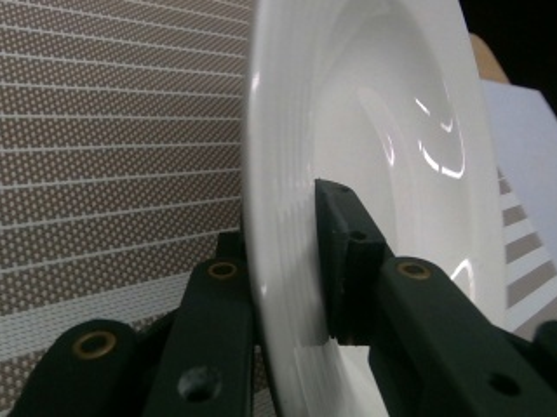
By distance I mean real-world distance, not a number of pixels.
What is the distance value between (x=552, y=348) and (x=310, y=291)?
1.63 inches

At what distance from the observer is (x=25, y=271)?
0.10 metres

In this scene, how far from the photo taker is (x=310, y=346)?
0.08m

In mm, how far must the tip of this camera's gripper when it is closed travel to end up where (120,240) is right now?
56

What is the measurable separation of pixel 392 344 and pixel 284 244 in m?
0.03

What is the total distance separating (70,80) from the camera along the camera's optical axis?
135 millimetres

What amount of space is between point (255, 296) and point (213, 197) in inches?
3.25

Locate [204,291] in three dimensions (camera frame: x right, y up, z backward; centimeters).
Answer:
(-1.4, -1.5, -7.0)

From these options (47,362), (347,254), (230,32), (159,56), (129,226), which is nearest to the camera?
(47,362)

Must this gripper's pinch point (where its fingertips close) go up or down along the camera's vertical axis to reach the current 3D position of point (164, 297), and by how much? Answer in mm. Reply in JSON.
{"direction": "down", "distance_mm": 27}

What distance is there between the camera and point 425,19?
18.2 cm

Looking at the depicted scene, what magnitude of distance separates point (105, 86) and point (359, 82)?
0.356ft

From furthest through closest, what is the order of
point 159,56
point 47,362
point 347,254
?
point 159,56 > point 347,254 > point 47,362

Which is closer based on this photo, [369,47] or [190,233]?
[190,233]

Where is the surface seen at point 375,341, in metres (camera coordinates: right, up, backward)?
(0.019, -0.027, -0.077)

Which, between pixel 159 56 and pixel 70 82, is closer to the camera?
pixel 70 82

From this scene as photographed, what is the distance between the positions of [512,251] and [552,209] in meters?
0.11

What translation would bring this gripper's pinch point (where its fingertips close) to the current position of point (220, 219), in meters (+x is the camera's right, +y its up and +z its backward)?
(-0.026, -0.002, -0.034)

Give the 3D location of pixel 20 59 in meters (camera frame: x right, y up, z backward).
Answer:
(-0.091, 0.053, -0.127)

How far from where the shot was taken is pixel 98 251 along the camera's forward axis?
116mm

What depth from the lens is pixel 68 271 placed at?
0.11 metres

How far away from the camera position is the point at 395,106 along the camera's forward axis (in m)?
0.19

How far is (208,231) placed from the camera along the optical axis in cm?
14.1

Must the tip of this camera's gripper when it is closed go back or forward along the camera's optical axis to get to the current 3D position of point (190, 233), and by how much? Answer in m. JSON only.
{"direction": "forward", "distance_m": 0.025}

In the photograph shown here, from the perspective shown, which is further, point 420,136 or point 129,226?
point 420,136

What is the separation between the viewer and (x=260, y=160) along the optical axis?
0.244 ft

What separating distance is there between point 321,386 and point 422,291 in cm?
2.9
